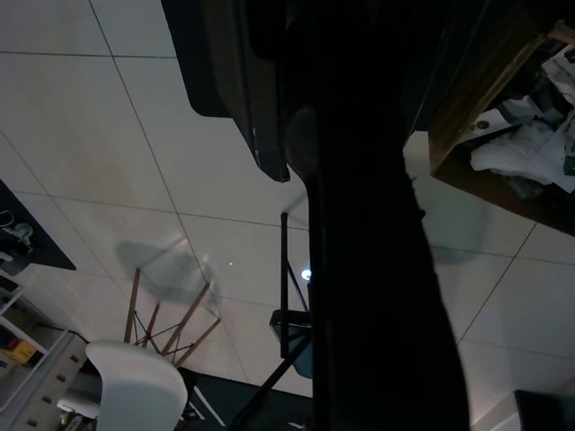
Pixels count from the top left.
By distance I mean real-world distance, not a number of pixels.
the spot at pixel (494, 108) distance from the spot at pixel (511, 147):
9.3 centimeters
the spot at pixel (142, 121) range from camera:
107.5 centimeters
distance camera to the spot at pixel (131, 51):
91.3 centimeters
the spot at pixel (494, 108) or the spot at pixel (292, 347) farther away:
the spot at pixel (292, 347)
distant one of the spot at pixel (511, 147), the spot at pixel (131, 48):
the spot at pixel (131, 48)
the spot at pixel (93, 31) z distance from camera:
89.8 centimeters
